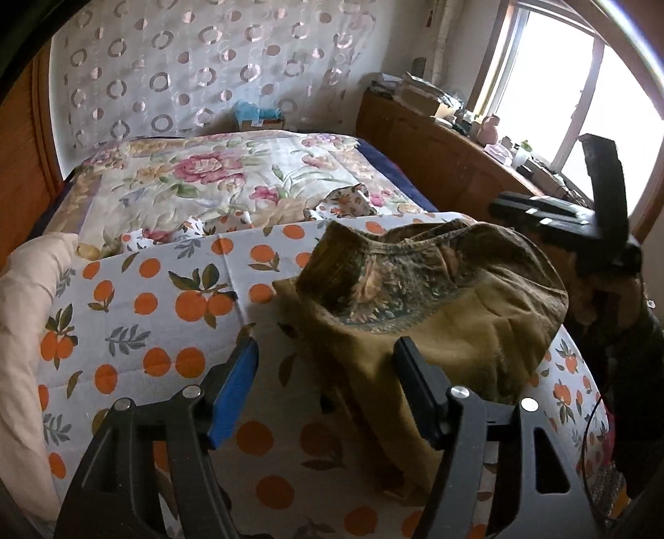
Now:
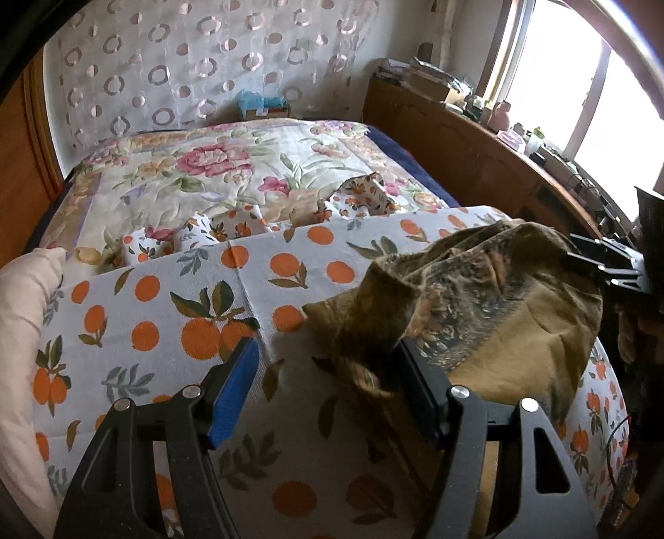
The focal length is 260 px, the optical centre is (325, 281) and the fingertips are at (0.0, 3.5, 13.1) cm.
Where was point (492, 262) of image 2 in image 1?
[443, 254]
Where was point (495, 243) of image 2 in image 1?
[447, 239]
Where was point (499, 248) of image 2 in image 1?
[450, 244]
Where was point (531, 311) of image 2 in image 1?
[479, 296]
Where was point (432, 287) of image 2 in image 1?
[384, 264]
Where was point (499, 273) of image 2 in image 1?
[450, 264]
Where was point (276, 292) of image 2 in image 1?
[253, 274]
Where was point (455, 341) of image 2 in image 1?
[403, 312]
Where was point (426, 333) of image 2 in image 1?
[378, 301]
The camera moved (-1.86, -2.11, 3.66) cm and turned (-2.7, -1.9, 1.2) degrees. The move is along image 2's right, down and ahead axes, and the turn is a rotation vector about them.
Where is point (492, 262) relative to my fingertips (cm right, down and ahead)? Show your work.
Match in image 1: (443, 254)
Lens distortion: too large to triangulate
Depth ≈ 16.9 cm
Right of the camera ≈ 12.8 cm
Down from the camera ≈ -1.5 cm
Offset = (right, down, depth) − fingertips = (12.8, -1.5, 16.9) − (0.0, 3.5, 13.1) = (12.8, -5.0, 3.8) cm
Is that point where the fingertips would close? no
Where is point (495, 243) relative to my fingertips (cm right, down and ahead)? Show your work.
Match in image 1: (447, 239)
Lens distortion: too large to triangulate
Depth ≈ 17.5 cm
Right of the camera ≈ 13.8 cm
Down from the camera ≈ -3.0 cm
Offset = (right, down, depth) − fingertips = (13.8, -3.0, 17.5) − (0.0, 3.5, 13.1) = (13.8, -6.5, 4.4) cm
Is that point where the fingertips would close? no
